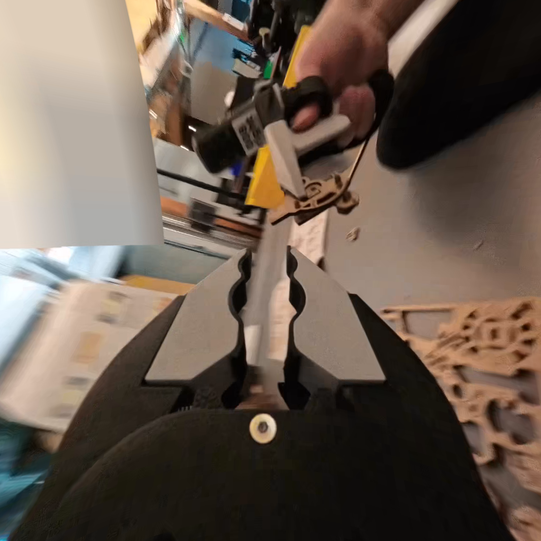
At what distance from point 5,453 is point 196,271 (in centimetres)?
354.1

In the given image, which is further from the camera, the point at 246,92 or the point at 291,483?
the point at 246,92

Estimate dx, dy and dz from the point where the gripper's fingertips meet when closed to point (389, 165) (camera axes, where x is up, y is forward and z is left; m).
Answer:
(0.091, 0.075, -0.120)

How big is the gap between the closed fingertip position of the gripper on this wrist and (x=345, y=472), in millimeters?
122

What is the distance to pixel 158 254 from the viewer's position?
424.0cm

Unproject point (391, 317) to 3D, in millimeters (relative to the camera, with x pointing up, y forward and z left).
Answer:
(-38, 183, -98)

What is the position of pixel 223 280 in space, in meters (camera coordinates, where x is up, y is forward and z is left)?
(-0.005, 0.103, 0.022)

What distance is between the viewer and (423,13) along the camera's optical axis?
0.254 meters

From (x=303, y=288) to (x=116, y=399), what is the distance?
0.234 feet

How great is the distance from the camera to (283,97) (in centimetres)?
17.5

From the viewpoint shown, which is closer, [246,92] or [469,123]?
[469,123]

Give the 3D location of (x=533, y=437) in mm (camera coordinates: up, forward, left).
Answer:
(-72, 98, -114)

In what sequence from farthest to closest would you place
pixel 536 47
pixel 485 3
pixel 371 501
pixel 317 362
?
pixel 485 3 → pixel 536 47 → pixel 317 362 → pixel 371 501

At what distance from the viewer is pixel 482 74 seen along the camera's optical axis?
144mm

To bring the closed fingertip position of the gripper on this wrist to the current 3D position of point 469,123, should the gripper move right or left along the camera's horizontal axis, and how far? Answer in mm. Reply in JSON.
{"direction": "right", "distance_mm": 138}

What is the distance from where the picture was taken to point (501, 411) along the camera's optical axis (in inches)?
4.35

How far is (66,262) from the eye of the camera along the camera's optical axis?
288.9 centimetres

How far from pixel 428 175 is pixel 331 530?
229 mm

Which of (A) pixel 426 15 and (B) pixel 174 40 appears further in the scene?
(B) pixel 174 40

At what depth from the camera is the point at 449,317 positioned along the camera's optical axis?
0.473ft

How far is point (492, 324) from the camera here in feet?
0.394

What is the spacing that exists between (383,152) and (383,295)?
0.467 feet

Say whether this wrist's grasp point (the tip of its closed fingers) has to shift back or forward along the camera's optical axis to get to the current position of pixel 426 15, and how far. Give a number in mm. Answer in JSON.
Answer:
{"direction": "forward", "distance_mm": 93}

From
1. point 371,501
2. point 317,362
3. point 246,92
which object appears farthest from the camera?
point 246,92

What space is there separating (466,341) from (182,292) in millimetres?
499

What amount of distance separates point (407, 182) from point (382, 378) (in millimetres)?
207

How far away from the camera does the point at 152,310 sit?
50.1 cm
